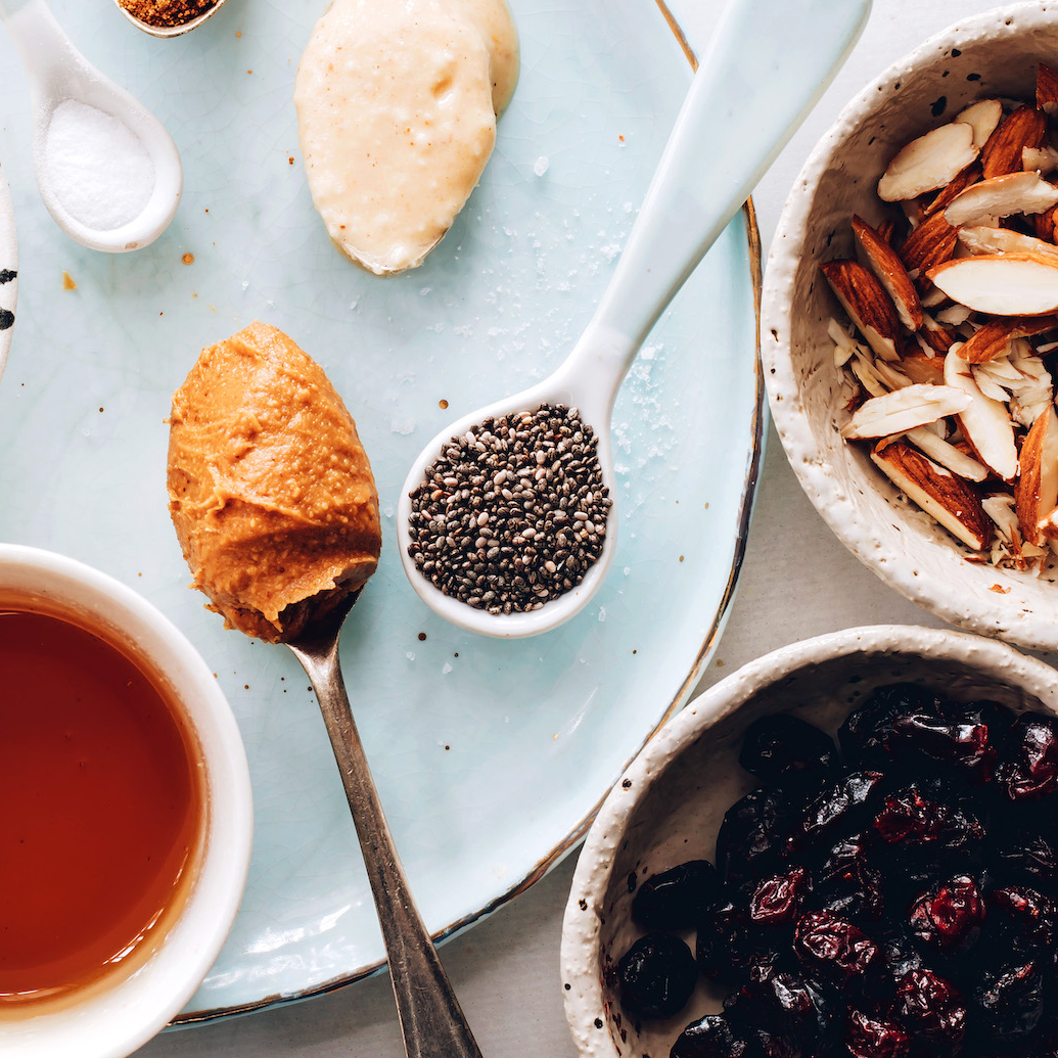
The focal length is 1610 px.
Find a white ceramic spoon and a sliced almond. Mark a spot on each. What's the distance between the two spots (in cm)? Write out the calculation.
White ceramic spoon: pixel (686, 212), depth ≈ 26.2 cm
Sliced almond: pixel (980, 415), depth ≈ 26.9 cm
Gap across the image ≈ 6.1 cm
Depth gap = 26.9 − 26.2 = 0.7 cm
Total distance = √(gap across the image² + depth gap²) = √(6.1² + 0.7²) = 6.1 cm
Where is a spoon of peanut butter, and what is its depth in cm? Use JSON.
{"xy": [303, 591], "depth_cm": 25.4}
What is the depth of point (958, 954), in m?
0.252
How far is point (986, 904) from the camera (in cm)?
25.8
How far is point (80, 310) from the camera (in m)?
0.280
